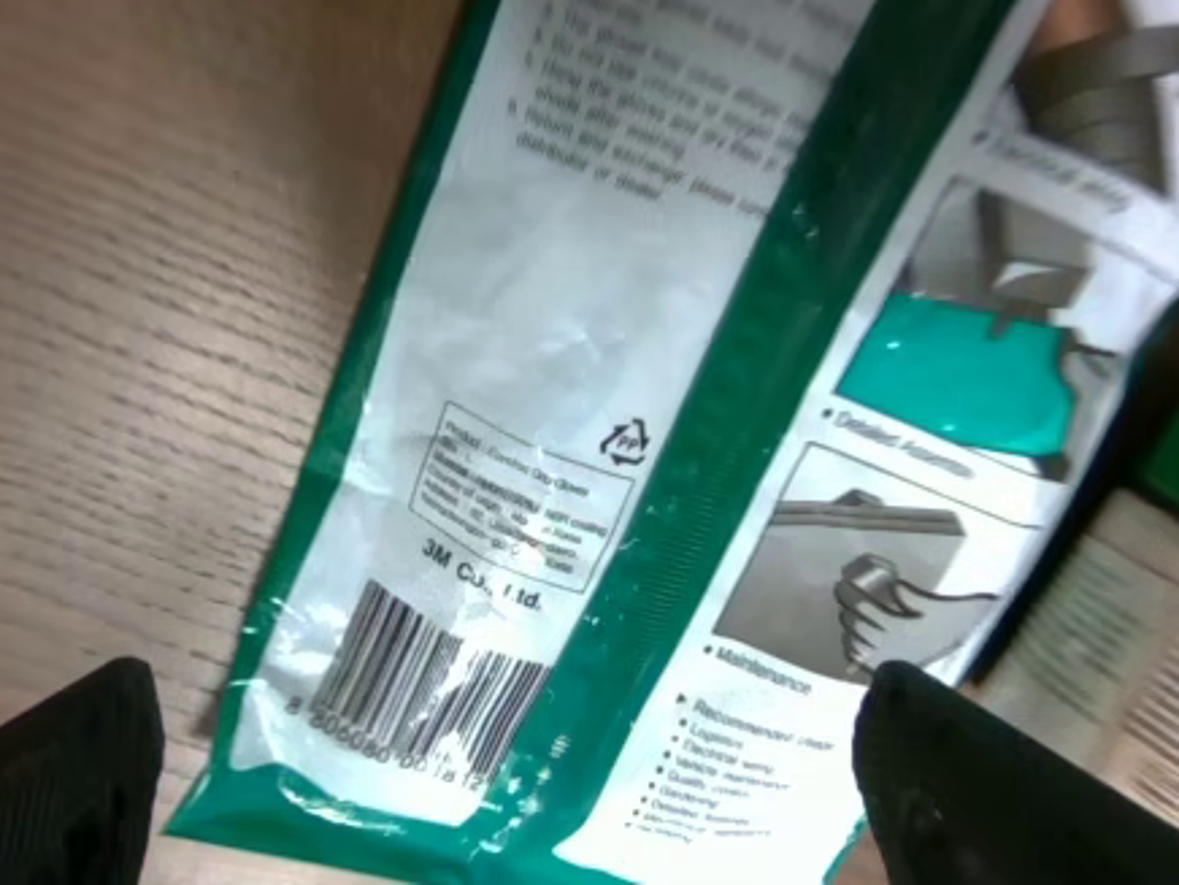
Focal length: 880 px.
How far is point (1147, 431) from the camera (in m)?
0.166
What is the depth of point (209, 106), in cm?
13.7
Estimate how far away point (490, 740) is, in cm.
16.3
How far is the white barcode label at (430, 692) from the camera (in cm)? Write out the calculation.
Physical span ≈ 3.5 cm
Endpoints: (340, 648), (512, 733)
Span in pixels = √((512 − 340)² + (733 − 648)²) = 192 px
Distance = focal length × physical span / span in pixels = 880 × 3.5 / 192 = 16.0 cm
